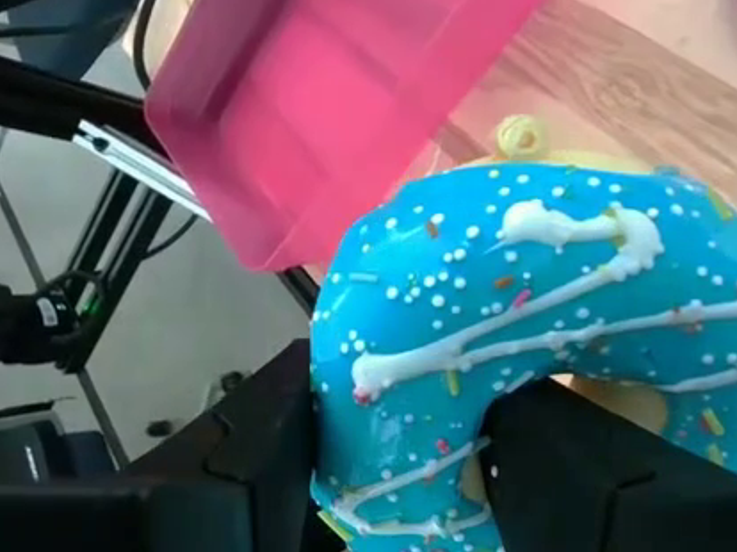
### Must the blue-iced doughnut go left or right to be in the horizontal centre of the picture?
left

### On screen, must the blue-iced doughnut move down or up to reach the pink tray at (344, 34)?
up

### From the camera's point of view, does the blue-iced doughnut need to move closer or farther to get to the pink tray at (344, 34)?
farther

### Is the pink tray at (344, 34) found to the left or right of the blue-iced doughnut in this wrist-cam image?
left

